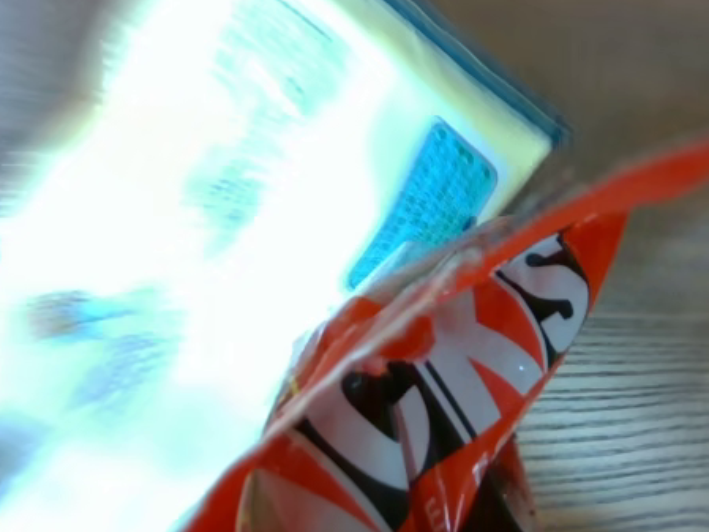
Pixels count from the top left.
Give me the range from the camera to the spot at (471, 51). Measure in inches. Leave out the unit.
6.4
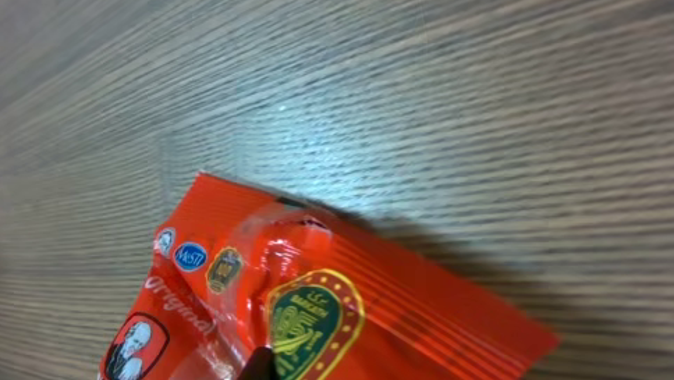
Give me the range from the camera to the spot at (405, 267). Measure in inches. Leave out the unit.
3.6
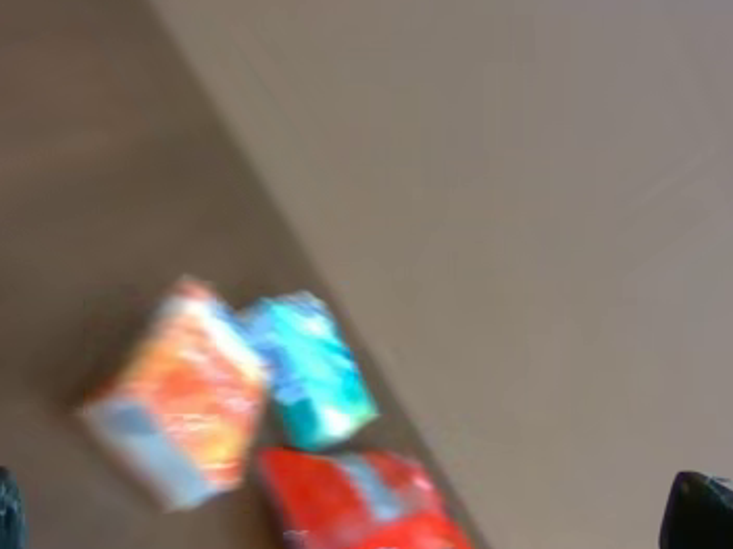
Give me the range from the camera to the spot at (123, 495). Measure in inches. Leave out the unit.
9.0
